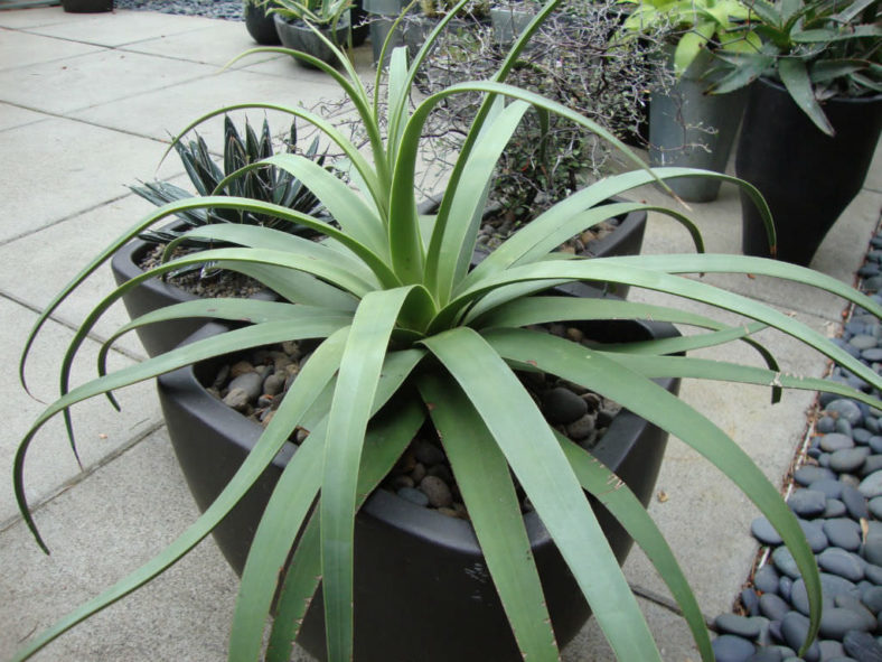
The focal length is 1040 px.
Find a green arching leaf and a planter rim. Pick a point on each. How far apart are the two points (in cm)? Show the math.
Green arching leaf: pixel (165, 366), depth ≈ 101.6 cm
Planter rim: pixel (382, 499), depth ≈ 95.6 cm
Offset across the image ≈ 24.6 cm
Depth offset = 101.6 - 95.6 = 6.0 cm
Straight-line distance = sqrt(offset across the image^2 + depth offset^2) = sqrt(24.6^2 + 6.0^2) = 25.3 cm
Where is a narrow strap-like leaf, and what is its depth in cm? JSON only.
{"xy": [673, 423], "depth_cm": 93.7}
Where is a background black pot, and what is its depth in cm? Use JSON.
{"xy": [310, 38], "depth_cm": 332.0}
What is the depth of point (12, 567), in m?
1.318
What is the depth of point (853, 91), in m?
1.817
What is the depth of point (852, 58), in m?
1.782
